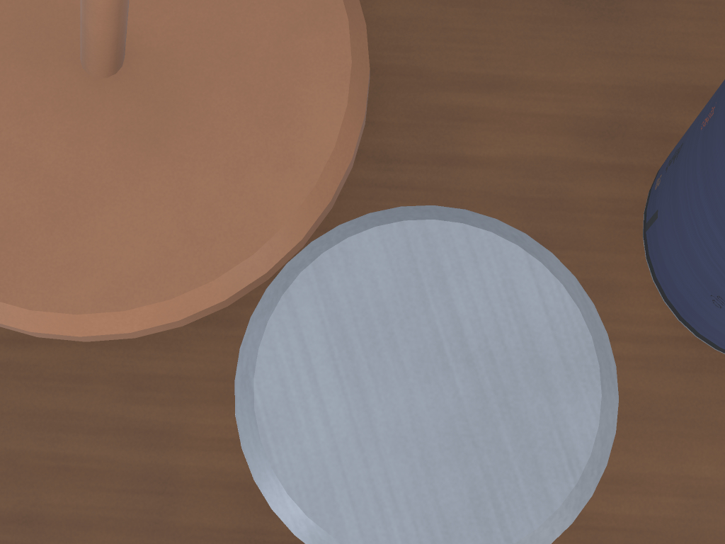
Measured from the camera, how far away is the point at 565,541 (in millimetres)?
346

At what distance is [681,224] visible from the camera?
32.0 cm

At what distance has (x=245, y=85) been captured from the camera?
356mm

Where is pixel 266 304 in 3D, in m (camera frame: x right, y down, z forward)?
(-0.019, 0.006, 0.251)

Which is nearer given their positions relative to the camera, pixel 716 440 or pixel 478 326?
pixel 478 326

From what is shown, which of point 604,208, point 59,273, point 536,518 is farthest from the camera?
point 604,208

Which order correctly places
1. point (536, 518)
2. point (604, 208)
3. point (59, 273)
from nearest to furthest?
point (536, 518) → point (59, 273) → point (604, 208)

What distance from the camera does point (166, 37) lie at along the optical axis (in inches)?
14.15

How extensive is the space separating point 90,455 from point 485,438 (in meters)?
0.15

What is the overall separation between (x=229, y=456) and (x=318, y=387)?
11.4 centimetres

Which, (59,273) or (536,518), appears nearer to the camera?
(536,518)

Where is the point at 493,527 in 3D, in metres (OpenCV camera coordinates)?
(0.024, 0.047, 0.239)

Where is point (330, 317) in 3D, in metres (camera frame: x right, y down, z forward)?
(-0.006, 0.009, 0.248)

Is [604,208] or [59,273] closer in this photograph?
[59,273]

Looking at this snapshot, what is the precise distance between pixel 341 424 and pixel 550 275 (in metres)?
0.05

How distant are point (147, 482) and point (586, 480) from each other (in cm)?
14.8

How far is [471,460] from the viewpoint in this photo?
24.2 cm

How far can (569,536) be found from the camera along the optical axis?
1.137ft

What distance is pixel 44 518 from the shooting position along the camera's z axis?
34.8cm

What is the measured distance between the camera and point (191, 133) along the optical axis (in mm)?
353

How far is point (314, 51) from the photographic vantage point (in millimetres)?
359

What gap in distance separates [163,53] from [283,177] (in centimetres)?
4.9

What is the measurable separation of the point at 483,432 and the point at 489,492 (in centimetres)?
1.1
